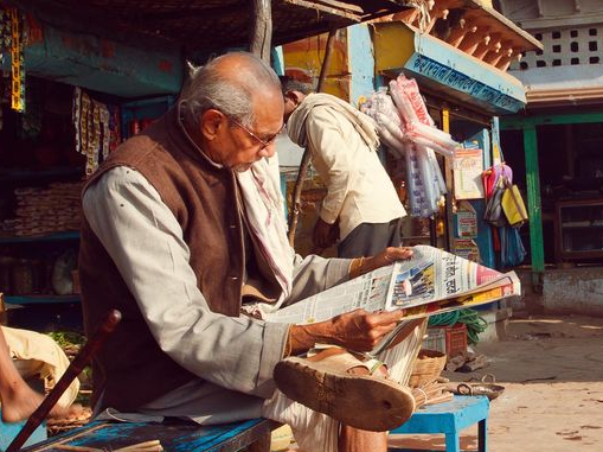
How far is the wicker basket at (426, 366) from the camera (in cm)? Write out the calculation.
Opposite edges: (423, 349), (423, 387)
Actual span ≈ 16.7 cm
Apparent span = 387 - 349 = 38 px
Focal length ≈ 1030 px
Depth = focal length · actual span / apparent span = 1030 · 16.7 / 38 = 452.7 cm
